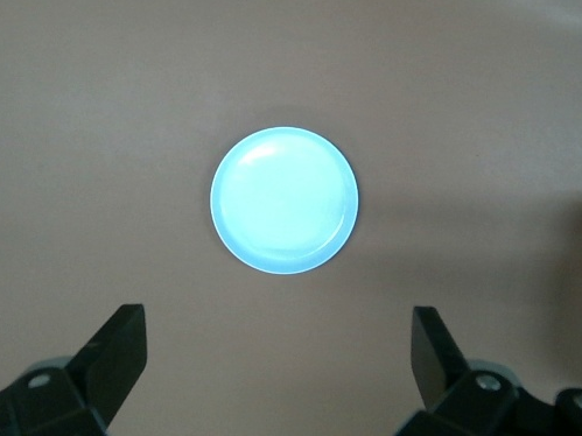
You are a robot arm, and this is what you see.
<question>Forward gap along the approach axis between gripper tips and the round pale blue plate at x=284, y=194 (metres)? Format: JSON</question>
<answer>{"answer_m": 0.415}</answer>
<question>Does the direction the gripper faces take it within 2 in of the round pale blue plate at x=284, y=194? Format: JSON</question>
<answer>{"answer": true}</answer>
